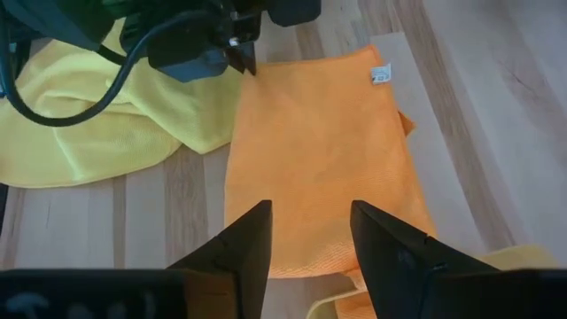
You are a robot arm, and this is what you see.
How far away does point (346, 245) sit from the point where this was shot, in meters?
0.241 meters
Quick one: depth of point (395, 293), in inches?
2.8 inches
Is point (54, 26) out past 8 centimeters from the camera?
Yes
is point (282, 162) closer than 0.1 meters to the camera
No
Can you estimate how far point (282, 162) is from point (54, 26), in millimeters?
201 millimeters
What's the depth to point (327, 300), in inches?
10.3 inches
